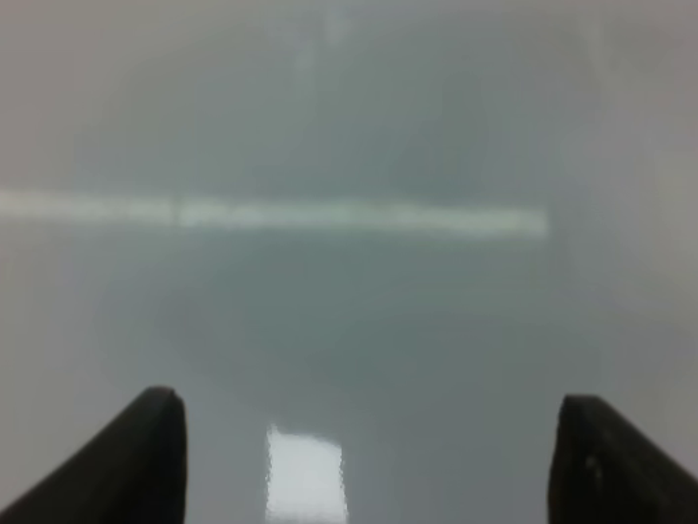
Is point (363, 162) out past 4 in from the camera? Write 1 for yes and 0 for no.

1

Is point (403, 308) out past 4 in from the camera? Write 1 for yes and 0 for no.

1

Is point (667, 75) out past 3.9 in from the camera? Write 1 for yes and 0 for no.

1

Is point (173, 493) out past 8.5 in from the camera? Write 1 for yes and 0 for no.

0

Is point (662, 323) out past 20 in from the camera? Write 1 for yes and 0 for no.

0

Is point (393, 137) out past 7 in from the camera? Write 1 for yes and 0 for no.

1

